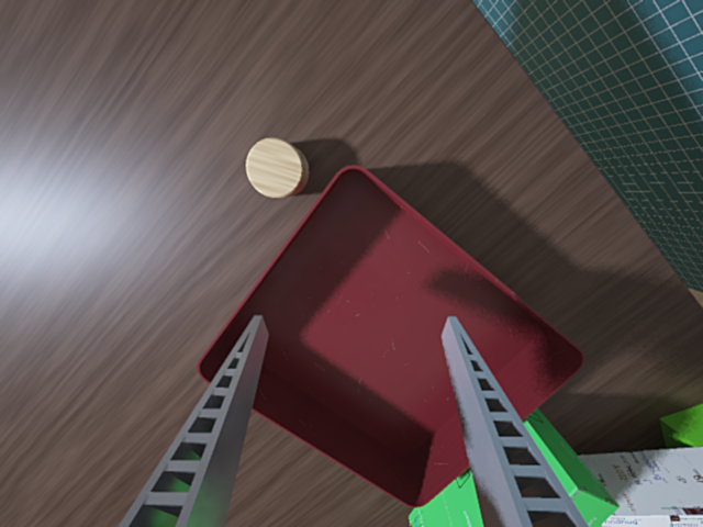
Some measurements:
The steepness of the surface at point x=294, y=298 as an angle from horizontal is 0°.
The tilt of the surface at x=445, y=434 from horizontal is 90°.
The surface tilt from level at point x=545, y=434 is 90°.
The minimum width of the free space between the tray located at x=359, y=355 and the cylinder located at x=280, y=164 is 1.5 cm.
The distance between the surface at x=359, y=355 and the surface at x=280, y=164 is 14.8 cm.
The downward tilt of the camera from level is 75°.
